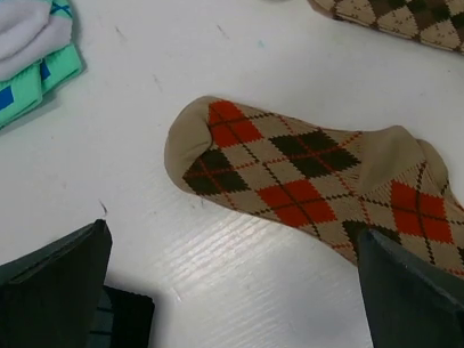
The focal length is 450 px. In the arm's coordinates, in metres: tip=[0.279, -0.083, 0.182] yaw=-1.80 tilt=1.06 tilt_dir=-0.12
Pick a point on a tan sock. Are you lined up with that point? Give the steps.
Tan sock: at (328, 183)
Going straight down, the gripper lands at: (288, 249)
Gap right in the picture ~ 0.030 m
Gap up in the picture ~ 0.045 m
Picture right, in the arm's axes = (cos(yaw), sin(yaw)) = (cos(-1.80), sin(-1.80)) = (-0.227, -0.974)
Picture up, in the arm's axes = (-sin(yaw), cos(yaw)) = (0.974, -0.227)
Move = gap right * picture right + gap up * picture up = 0.030 * (-0.227, -0.974) + 0.045 * (0.974, -0.227) = (0.037, -0.039) m
New position = tip + move = (0.279, -0.083) + (0.037, -0.039) = (0.316, -0.122) m
Length of the move = sqrt(0.037**2 + (-0.039)**2) = 0.054 m
Lined up (within 0.02 m)? 0.054 >= 0.02, so no
